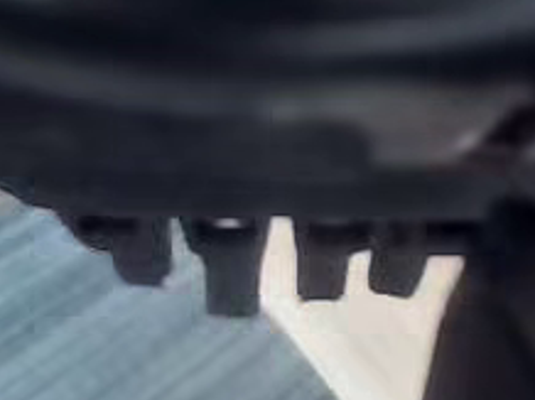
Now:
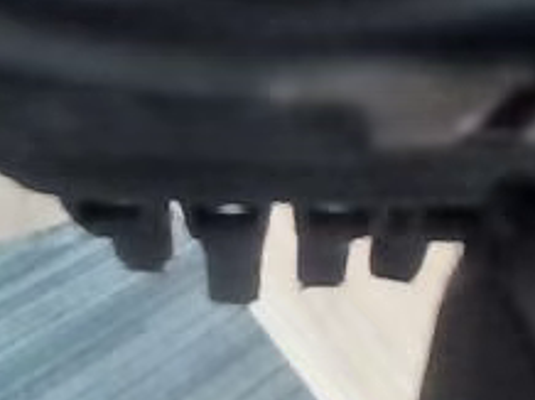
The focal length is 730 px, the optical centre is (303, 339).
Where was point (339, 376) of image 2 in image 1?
[316, 321]
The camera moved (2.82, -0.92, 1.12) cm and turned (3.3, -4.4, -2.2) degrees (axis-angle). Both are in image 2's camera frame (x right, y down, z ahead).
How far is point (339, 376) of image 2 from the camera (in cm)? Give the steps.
Match in image 1: (316, 321)
Lens distortion: small
Corrected for the turn = (316, 321) rotated by (-3.3, 4.4, 2.2) degrees = (372, 365)
Shift in x = 372 - 339 = 33 px
Pixels from centre = 372 - 303 = 69 px
Depth = (focal length × move right - pixels from centre × move ahead) / shift = (730 × 2.82 - 69 × 1.12) / 33 = (2058.6 - 77.28) / 33 = 1981.32 / 33 = 60.0 cm
